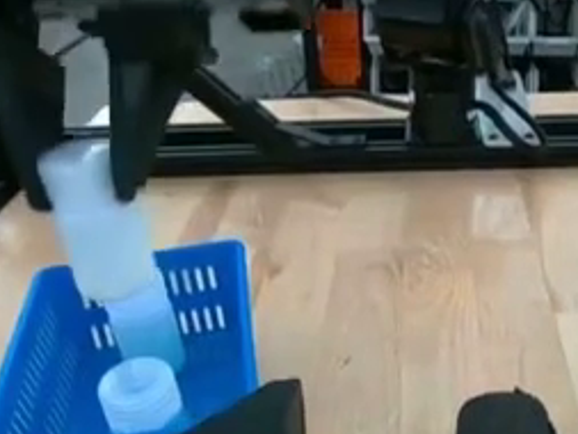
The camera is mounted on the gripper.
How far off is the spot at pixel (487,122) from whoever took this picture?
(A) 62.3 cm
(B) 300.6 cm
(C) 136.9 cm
A
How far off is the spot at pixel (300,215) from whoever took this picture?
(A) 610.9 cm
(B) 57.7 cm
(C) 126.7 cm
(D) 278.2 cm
B
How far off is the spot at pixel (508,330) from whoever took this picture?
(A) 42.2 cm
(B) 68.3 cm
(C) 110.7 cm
A
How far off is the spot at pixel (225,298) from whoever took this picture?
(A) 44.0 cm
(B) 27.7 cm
A
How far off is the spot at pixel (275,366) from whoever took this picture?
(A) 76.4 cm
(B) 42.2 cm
B
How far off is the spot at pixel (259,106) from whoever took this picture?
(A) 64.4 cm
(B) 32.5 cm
A
